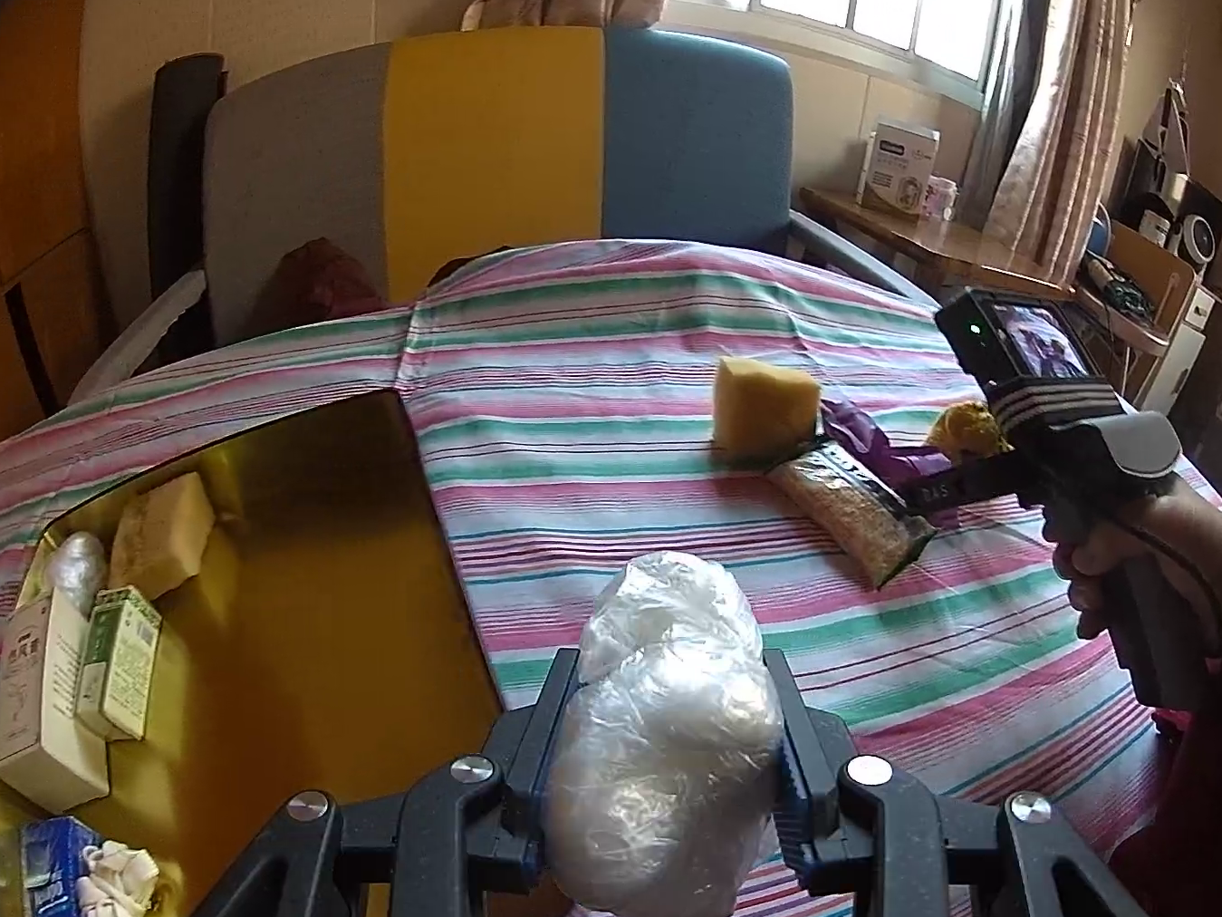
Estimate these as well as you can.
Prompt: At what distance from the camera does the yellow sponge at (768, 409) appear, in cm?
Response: around 32.9cm

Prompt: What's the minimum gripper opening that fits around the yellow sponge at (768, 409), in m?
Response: around 0.064m

